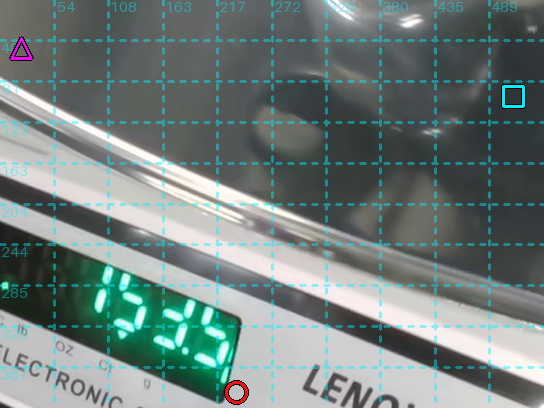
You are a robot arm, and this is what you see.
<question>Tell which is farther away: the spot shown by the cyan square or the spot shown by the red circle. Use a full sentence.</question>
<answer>Of the spot shown by the cyan square and the spot shown by the red circle, the more distant from the viewpoint is the spot shown by the red circle.</answer>
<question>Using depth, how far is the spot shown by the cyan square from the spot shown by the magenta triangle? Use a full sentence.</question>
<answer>Taking depth into account, the spot shown by the cyan square and the spot shown by the magenta triangle are 111 mm apart.</answer>
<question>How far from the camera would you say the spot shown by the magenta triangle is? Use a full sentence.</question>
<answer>The camera sees the spot shown by the magenta triangle at a depth of 193 mm.</answer>
